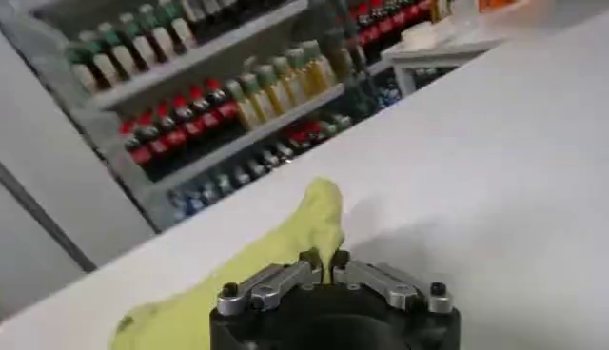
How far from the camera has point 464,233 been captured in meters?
0.265

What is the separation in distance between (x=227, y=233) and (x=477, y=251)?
0.324 m

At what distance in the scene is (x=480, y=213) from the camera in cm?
27.8

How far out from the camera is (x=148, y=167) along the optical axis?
1.210m

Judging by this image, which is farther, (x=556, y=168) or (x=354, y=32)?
(x=354, y=32)

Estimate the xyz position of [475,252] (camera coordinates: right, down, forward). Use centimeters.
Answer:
(13.3, 5.8, 24.5)

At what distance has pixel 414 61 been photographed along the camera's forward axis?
1065 mm

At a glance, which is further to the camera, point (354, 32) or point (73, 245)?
point (73, 245)

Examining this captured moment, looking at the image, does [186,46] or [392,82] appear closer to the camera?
[186,46]

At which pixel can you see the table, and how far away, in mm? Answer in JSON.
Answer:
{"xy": [495, 170], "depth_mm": 318}

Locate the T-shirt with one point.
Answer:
[285,249]

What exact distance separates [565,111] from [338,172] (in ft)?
0.920

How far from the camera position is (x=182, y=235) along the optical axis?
0.514 meters

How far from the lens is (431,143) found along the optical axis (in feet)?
1.388

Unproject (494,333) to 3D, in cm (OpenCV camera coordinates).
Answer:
(11.4, 9.4, 18.9)

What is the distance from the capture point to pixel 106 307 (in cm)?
42.3

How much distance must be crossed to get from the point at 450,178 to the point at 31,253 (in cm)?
213.2

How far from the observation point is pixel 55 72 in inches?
39.70

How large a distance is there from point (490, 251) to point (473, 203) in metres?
0.064
